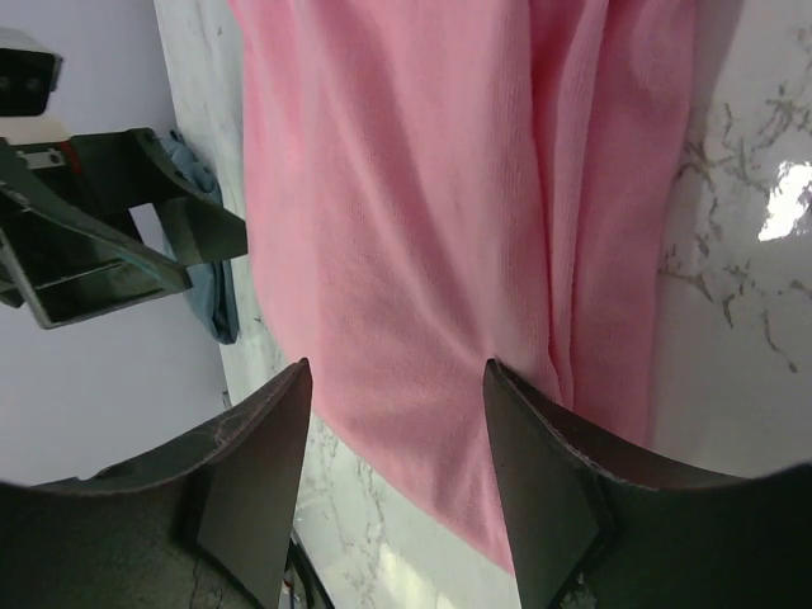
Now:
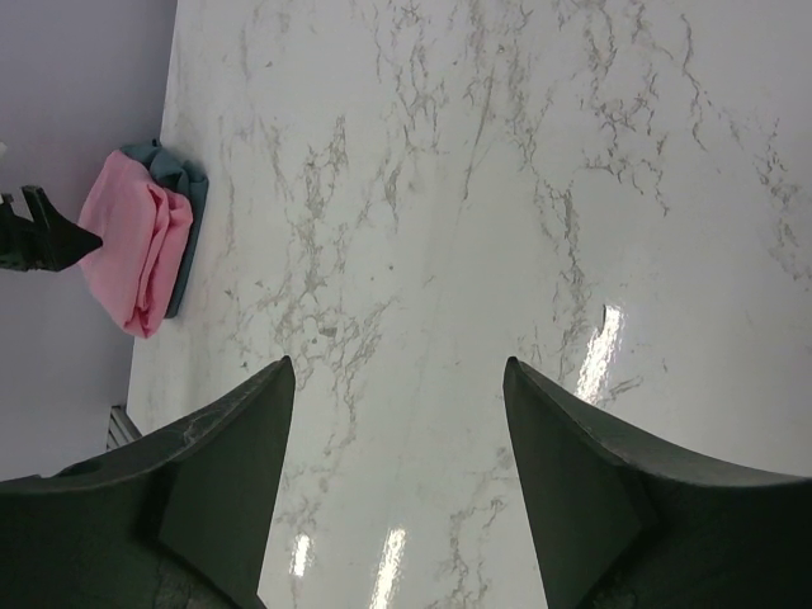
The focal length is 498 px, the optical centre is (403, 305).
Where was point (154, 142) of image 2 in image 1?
[173, 134]
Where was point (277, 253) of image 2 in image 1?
hidden
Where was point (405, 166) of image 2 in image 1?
hidden
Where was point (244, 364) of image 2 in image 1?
hidden
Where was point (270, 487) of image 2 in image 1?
on the gripper
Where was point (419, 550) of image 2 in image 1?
out of view
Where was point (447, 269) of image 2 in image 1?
hidden
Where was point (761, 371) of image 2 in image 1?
out of view
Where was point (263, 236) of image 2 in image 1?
hidden
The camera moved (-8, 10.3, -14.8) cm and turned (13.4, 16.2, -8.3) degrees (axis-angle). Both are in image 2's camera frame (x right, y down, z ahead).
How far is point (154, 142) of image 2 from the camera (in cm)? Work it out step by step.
Same point in image 1: (173, 134)
Lens distortion: small
With the camera's turn undone = (173, 134) rotated by (-13.4, -16.2, 8.3) degrees = (19, 192)
Shift in x = 19 − 154 = -135 px
Pixels from centre = 19 − 403 = -384 px
Depth = (focal length × move right − pixels from centre × move ahead) ÷ shift = (498 × (-8) − (-384) × (-14.8)) ÷ (-135) = (-3984 − 5683.2) ÷ (-135) = -9667.2 ÷ (-135) = 71.6 cm
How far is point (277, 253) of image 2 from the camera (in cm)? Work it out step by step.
Same point in image 1: hidden, so can't triangulate
Depth ≈ 49.2 cm
